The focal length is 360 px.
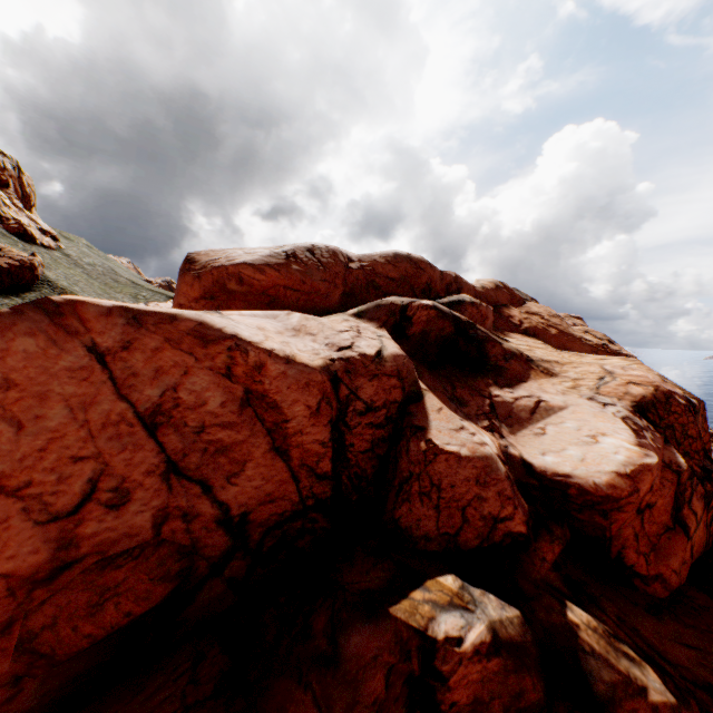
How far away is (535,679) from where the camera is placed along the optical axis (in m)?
9.64

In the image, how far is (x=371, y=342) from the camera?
17891 mm

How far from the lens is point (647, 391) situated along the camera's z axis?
18.9 meters

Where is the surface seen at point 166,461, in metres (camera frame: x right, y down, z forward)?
(-6.50, 3.60, 12.20)

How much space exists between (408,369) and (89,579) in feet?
44.7

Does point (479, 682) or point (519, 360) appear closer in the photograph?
point (479, 682)

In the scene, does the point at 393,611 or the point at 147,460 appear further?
the point at 147,460

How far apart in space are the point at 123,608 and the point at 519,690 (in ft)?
37.1

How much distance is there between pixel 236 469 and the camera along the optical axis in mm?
13367

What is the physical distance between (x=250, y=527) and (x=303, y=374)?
6.17 m

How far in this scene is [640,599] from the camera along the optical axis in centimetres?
1380

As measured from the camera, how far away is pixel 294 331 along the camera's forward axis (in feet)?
58.2

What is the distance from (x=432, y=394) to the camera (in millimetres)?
17062

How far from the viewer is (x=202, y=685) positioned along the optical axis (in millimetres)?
9484

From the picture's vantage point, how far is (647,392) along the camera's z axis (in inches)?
742

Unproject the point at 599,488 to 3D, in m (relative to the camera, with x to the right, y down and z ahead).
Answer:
(9.21, 4.99, 13.48)

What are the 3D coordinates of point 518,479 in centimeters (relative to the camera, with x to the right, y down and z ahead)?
(688, 523, 1513)

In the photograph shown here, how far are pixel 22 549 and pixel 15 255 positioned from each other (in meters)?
50.3

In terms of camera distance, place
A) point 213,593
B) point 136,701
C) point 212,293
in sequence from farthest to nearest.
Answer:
point 212,293, point 213,593, point 136,701

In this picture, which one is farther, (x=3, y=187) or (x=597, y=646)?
(x=3, y=187)

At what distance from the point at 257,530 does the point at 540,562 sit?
34.7 ft

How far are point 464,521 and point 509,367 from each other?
36.2ft

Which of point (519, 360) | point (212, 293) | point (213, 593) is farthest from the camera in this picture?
point (212, 293)
